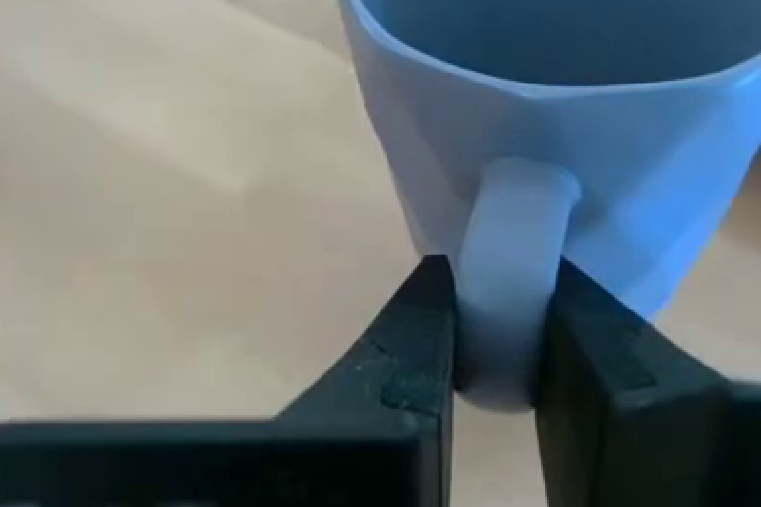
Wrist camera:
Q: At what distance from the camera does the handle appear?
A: 3.5 inches
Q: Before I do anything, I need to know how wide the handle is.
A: 0.6 inches
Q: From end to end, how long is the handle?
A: 1.4 inches
